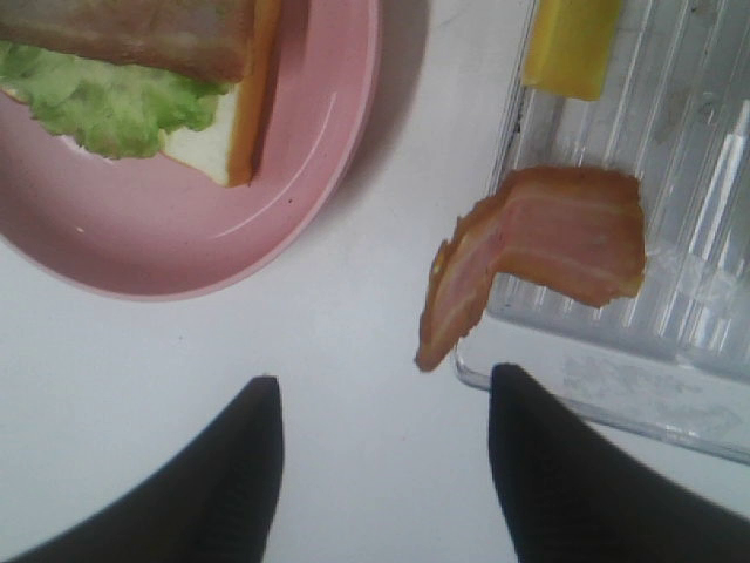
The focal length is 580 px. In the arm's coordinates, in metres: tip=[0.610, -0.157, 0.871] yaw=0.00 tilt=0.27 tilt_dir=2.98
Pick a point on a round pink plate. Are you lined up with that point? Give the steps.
Round pink plate: pixel (123, 228)
Going straight down, the gripper lands at: (409, 338)
Error right in the picture ≈ -0.147 m
Error up in the picture ≈ -0.004 m
Picture right, in the arm's axes = (cos(yaw), sin(yaw)) = (cos(0.00), sin(0.00)) = (1.000, 0.000)
Picture up, in the arm's axes = (-sin(yaw), cos(yaw)) = (0.000, 1.000)
Move = error right * picture right + error up * picture up = -0.147 * (1.000, 0.000) + (-0.004) * (0.000, 1.000) = (-0.147, -0.004) m
New position = tip + move = (0.610, -0.157) + (-0.147, -0.004) = (0.463, -0.161) m
Distance to move = sqrt((-0.147)^2 + (-0.004)^2) = 0.147 m
Lined up (within 0.02 m)? 0.147 >= 0.02, so no
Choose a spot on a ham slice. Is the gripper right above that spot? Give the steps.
Ham slice: pixel (191, 38)
Going straight down, the gripper lands at: (409, 338)
Error right in the picture ≈ -0.095 m
Error up in the picture ≈ 0.075 m
Picture right, in the arm's axes = (cos(yaw), sin(yaw)) = (cos(0.00), sin(0.00)) = (1.000, 0.000)
Picture up, in the arm's axes = (-sin(yaw), cos(yaw)) = (0.000, 1.000)
Move = error right * picture right + error up * picture up = -0.095 * (1.000, 0.000) + 0.075 * (0.000, 1.000) = (-0.095, 0.075) m
New position = tip + move = (0.610, -0.157) + (-0.095, 0.075) = (0.515, -0.082) m
Distance to move = sqrt((-0.095)^2 + 0.075^2) = 0.121 m
Lined up (within 0.02 m)? 0.121 >= 0.02, so no
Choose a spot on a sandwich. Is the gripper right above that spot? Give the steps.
Sandwich: pixel (138, 79)
Going straight down, the gripper lands at: (409, 338)
Error right in the picture ≈ -0.122 m
Error up in the picture ≈ 0.060 m
Picture right, in the arm's axes = (cos(yaw), sin(yaw)) = (cos(0.00), sin(0.00)) = (1.000, 0.000)
Picture up, in the arm's axes = (-sin(yaw), cos(yaw)) = (0.000, 1.000)
Move = error right * picture right + error up * picture up = -0.122 * (1.000, 0.000) + 0.060 * (0.000, 1.000) = (-0.122, 0.060) m
New position = tip + move = (0.610, -0.157) + (-0.122, 0.060) = (0.488, -0.097) m
Distance to move = sqrt((-0.122)^2 + 0.060^2) = 0.136 m
Lined up (within 0.02 m)? 0.136 >= 0.02, so no
